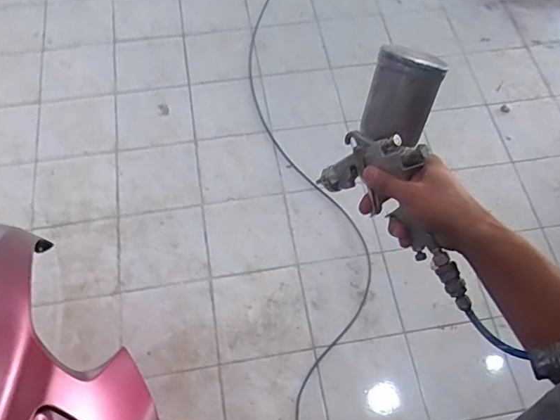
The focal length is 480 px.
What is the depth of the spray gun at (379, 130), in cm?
53.0
